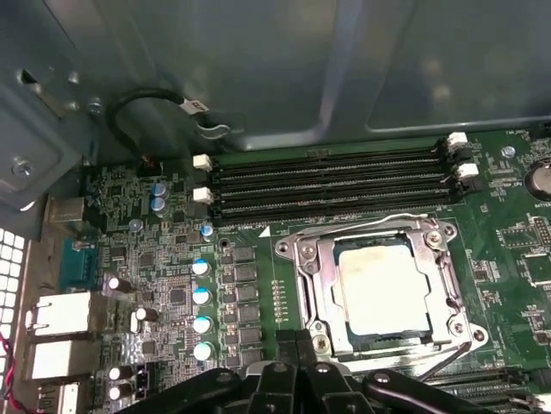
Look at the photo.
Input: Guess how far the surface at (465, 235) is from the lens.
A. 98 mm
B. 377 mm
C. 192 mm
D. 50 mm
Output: C
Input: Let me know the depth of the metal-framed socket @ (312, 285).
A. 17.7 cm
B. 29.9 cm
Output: A
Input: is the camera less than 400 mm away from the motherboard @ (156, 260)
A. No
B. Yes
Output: B
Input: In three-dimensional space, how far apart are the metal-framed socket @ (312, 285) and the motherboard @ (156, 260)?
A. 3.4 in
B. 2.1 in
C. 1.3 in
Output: A
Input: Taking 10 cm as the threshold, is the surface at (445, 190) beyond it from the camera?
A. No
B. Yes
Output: B
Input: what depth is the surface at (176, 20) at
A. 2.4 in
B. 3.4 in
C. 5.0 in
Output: C
